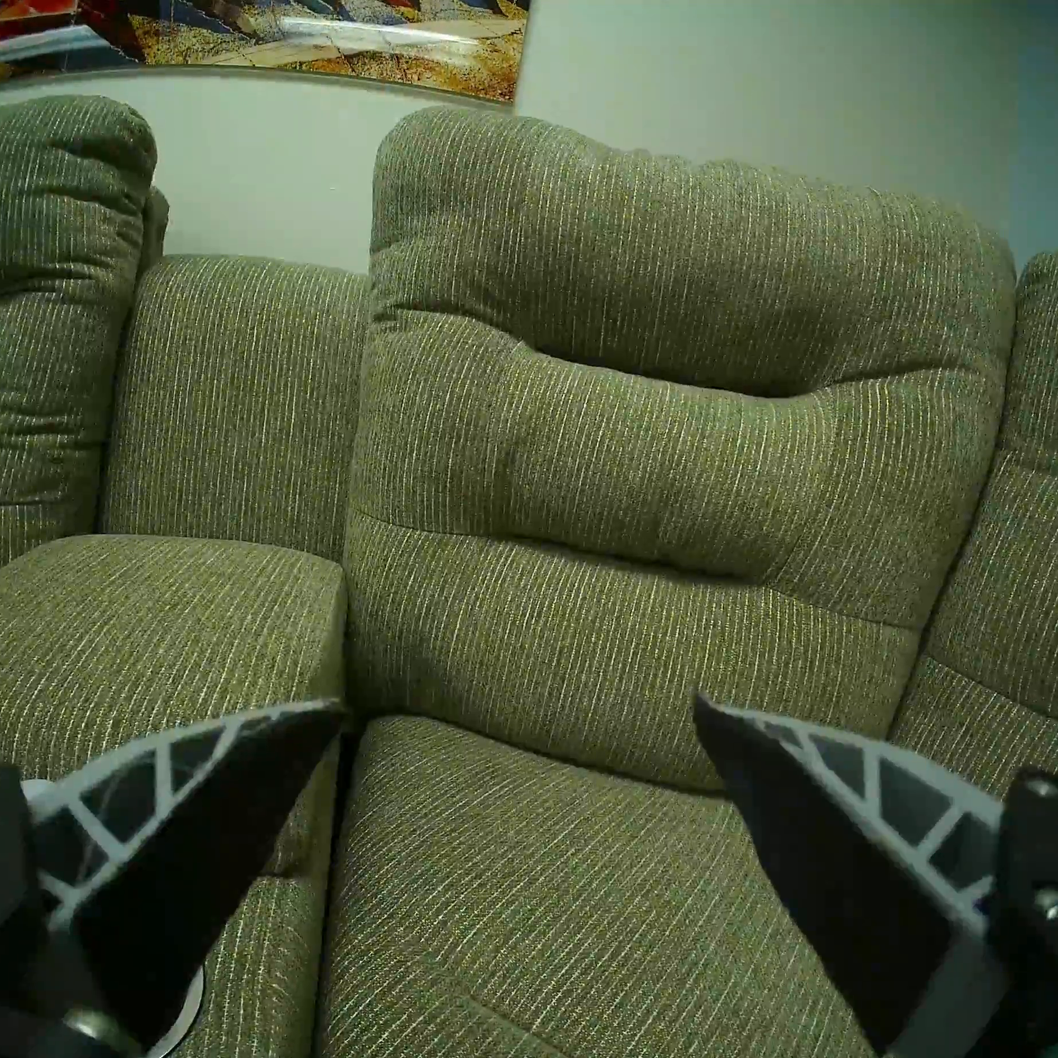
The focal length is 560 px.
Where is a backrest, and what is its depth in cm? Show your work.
Position in the image: (673, 444)
Endpoints: (361, 402), (966, 526)
Span in the image = √((966 - 361)² + (526 - 402)²) = 618 px
True span ≈ 62.6 cm
Depth = focal length · true span / span in the image = 560 · 62.6 / 618 = 56.7 cm
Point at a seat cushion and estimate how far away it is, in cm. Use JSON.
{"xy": [565, 949], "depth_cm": 34.9}
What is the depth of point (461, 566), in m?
0.583
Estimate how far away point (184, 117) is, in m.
0.746
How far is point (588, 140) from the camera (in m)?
0.549
